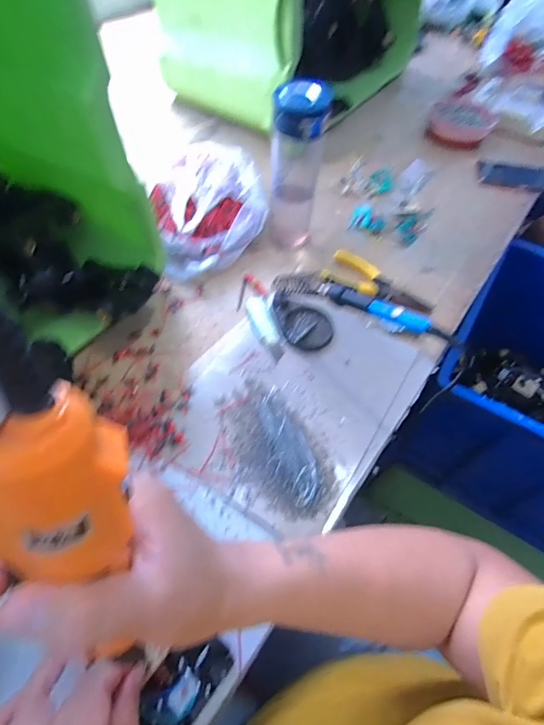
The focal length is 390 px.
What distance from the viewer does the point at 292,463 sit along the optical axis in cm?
41.3

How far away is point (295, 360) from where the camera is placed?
489 millimetres

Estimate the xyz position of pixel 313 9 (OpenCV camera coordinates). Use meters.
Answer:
(0.089, -0.749, 0.823)

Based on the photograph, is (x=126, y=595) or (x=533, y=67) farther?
(x=533, y=67)

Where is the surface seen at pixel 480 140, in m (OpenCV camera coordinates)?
(0.426, -0.454, 0.794)

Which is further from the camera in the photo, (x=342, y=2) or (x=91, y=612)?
(x=342, y=2)

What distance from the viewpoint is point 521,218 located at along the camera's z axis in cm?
66.3

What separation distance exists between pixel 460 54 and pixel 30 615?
1591 millimetres

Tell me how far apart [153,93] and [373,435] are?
904 millimetres

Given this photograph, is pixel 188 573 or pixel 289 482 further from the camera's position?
pixel 289 482

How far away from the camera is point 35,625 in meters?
0.13

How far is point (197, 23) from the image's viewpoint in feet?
2.22

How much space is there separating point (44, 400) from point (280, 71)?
72.4cm

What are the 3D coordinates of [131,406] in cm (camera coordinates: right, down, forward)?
(-16.0, 5.1, 44.4)

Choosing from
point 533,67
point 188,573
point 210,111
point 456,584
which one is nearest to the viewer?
point 188,573

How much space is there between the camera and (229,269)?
0.57 m

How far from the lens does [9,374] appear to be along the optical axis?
9.0 centimetres

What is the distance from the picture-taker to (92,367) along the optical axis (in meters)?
0.47

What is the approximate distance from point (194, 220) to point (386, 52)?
784 millimetres

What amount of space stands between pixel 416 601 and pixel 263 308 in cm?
37.7

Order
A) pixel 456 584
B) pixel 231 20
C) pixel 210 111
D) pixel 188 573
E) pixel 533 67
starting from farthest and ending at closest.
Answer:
pixel 533 67
pixel 210 111
pixel 231 20
pixel 456 584
pixel 188 573

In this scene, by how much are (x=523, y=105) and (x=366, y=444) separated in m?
0.95

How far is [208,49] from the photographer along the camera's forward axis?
701 mm
